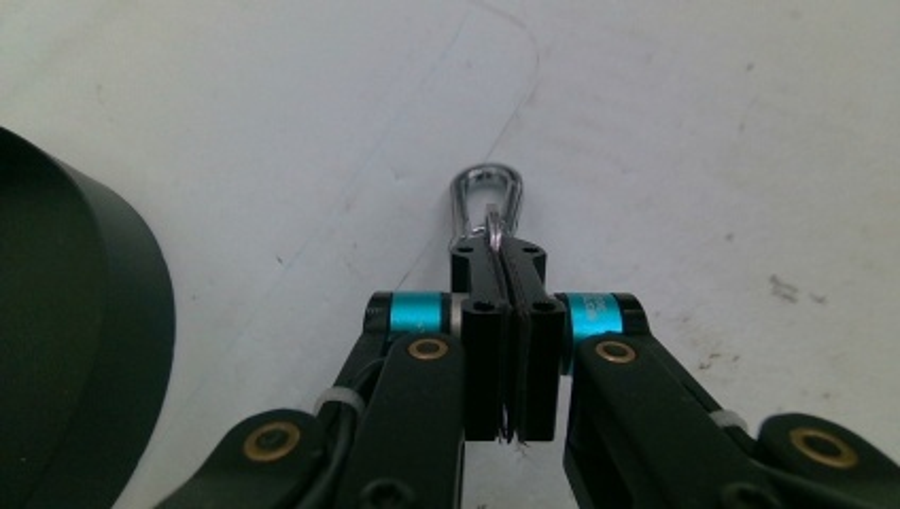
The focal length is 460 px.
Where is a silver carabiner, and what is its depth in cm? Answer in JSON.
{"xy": [489, 174], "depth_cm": 15.7}
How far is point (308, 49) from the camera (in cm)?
18.2
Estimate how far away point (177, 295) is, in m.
0.149
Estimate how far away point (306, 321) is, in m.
0.144
